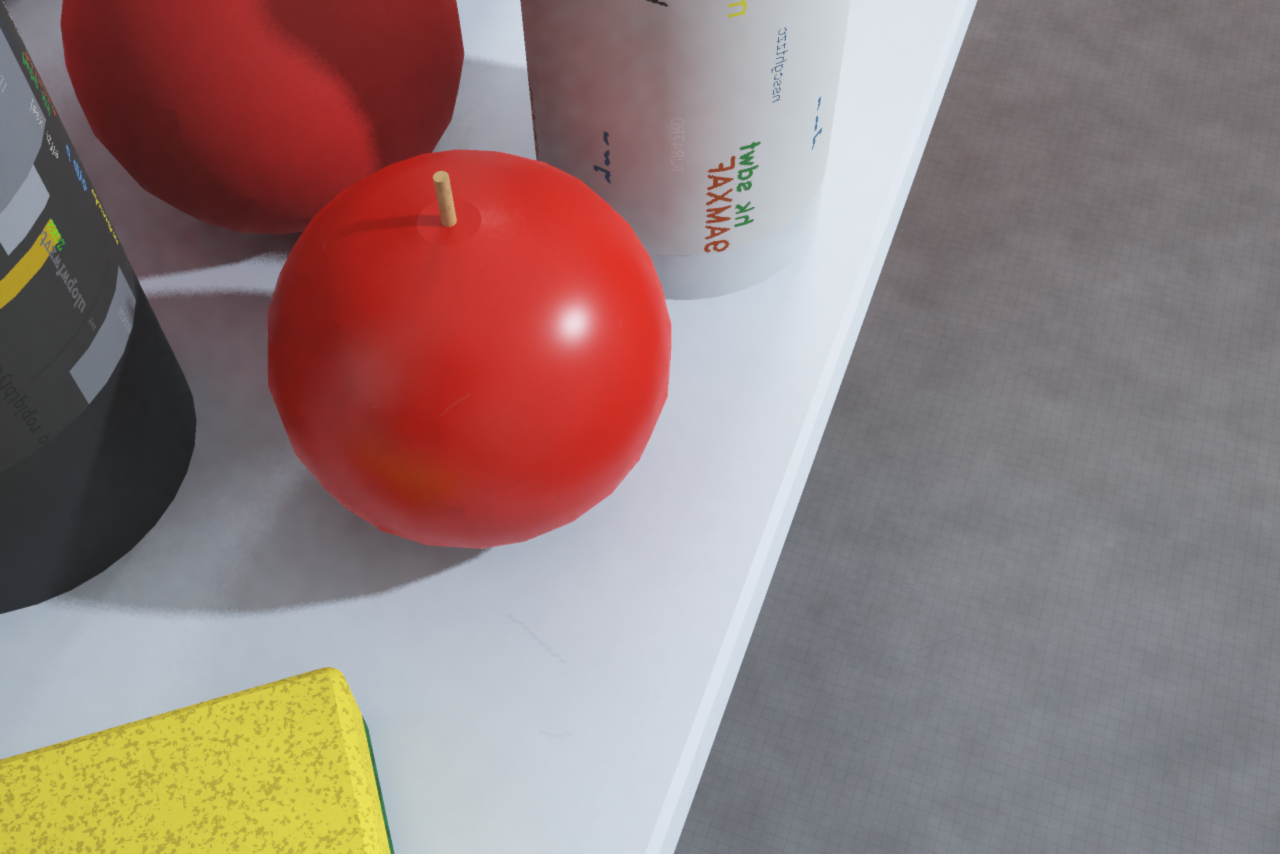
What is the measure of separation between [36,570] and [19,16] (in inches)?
7.26

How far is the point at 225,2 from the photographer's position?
249 millimetres

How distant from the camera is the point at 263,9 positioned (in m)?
0.250

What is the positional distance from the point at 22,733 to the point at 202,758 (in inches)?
2.01

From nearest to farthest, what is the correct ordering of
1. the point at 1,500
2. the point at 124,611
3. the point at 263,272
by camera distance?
1. the point at 1,500
2. the point at 124,611
3. the point at 263,272

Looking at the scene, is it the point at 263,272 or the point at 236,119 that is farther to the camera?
the point at 263,272

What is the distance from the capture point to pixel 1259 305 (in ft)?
4.480

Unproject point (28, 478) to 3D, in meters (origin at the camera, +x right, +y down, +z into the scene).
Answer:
(-0.107, 0.009, 0.230)

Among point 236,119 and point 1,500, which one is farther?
point 236,119

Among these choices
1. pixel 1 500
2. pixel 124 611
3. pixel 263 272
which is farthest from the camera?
pixel 263 272

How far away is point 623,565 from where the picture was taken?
25.9 centimetres

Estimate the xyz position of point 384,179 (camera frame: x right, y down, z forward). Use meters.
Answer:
(-0.044, -0.043, 0.229)

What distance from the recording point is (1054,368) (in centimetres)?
132.1

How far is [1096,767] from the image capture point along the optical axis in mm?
1086

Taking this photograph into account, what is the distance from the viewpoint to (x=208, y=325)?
0.966ft

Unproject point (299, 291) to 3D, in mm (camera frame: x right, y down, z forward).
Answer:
(-57, -23, 222)

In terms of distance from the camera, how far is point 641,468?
0.891 feet

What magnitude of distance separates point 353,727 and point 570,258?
0.279ft

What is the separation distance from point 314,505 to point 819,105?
0.131 meters

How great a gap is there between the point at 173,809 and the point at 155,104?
13.4 cm

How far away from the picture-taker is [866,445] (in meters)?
1.271

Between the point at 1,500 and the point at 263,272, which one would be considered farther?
the point at 263,272

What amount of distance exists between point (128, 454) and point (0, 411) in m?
0.034
